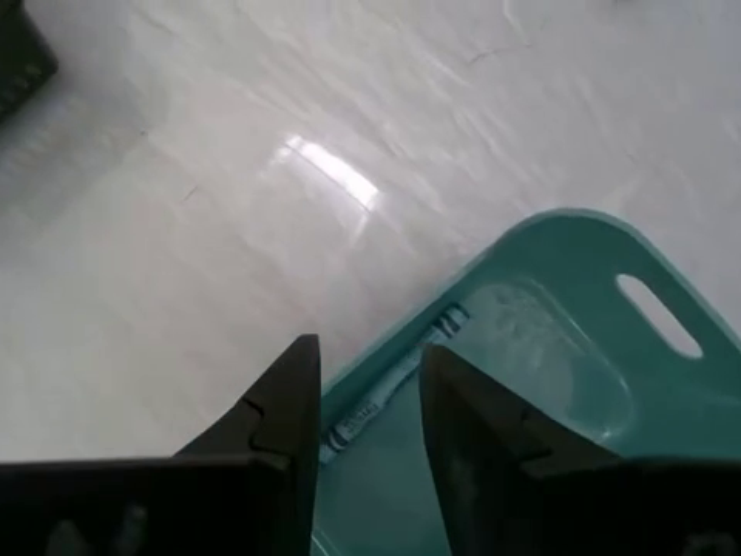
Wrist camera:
Shift the hand to face the teal basket at <669, 410>: how much over and up or down, in mm? Format: JSON Positive means right and down.
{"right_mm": 109, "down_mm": 47}

Give the along-axis distance from the fingertip plane to the teal basket at <669, 410>. (in mm) Format: JSON
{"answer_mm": 50}

